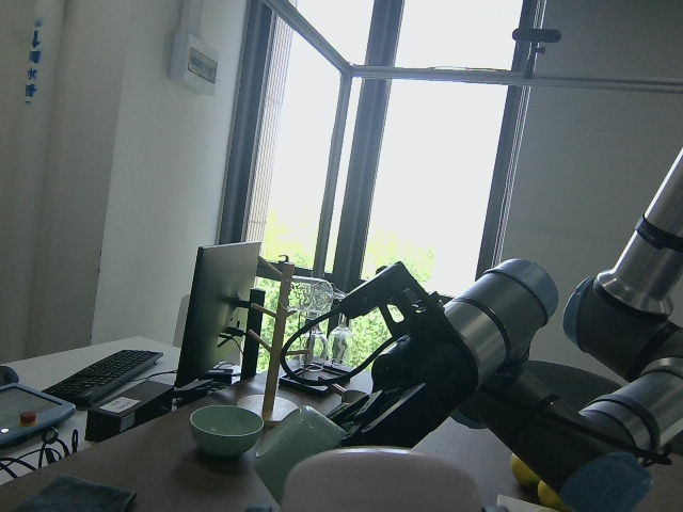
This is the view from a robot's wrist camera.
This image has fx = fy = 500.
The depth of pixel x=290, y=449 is 0.34 metres.
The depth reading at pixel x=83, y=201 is 2.30 metres.
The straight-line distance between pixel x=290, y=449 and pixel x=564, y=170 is 2.34 metres.
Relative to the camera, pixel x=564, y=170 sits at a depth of 2.35 metres.
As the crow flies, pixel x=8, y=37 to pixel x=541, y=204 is 2.63 metres.
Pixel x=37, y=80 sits 2.24 metres from the camera.
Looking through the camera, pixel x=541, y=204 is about 2.39 metres away.
